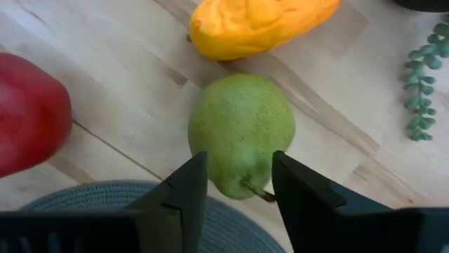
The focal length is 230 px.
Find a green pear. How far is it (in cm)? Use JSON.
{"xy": [242, 133], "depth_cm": 13.4}
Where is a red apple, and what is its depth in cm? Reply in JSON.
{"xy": [31, 112], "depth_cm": 13.5}
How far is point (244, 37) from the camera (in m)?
0.150
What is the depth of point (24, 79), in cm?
13.8
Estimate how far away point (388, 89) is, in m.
0.209
